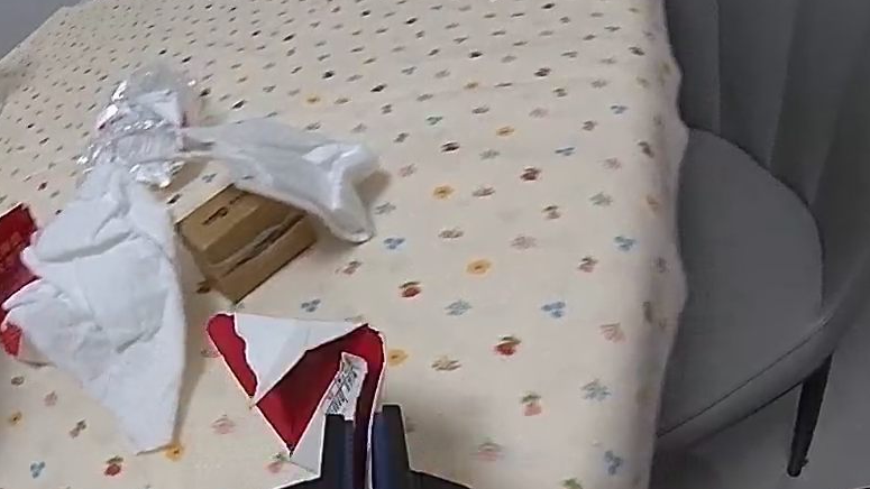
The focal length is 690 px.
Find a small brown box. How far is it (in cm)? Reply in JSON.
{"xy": [239, 228], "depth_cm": 26.0}
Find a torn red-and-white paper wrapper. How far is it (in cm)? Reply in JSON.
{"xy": [303, 368], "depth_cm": 16.0}
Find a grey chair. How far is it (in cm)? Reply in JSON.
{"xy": [802, 21], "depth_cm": 54.2}
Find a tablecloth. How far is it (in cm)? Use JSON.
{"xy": [465, 67], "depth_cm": 36.1}
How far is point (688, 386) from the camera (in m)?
0.504
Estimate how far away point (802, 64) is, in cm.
56.0
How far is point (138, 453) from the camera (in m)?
0.228
